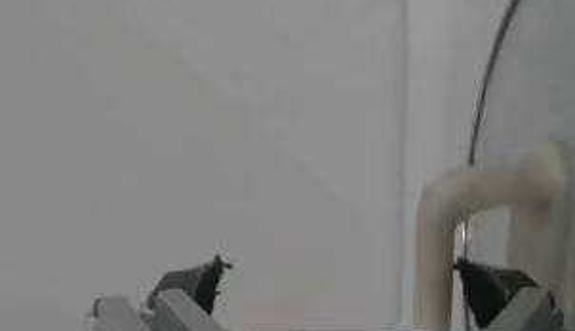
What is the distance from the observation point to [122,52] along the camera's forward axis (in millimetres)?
502

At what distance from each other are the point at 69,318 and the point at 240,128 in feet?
0.676

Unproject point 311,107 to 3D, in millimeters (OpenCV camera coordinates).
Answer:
(20, -49, 524)

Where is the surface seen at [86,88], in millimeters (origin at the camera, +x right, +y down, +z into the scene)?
(-160, -62, 502)

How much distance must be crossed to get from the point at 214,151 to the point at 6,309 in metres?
0.206

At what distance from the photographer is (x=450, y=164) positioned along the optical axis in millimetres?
411

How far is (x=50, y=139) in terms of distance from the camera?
0.502 meters

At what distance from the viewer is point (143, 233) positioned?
518mm

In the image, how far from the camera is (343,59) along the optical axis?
0.523 m

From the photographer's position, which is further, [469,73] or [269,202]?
[269,202]

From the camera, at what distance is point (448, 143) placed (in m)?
0.414

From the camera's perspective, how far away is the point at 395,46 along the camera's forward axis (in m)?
0.526

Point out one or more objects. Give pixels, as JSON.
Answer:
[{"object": "handle", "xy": [436, 236]}]

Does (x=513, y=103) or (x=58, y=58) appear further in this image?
(x=58, y=58)

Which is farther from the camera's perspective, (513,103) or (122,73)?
(122,73)

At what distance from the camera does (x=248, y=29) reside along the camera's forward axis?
512mm

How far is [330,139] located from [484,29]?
0.205m

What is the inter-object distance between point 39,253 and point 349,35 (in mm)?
308
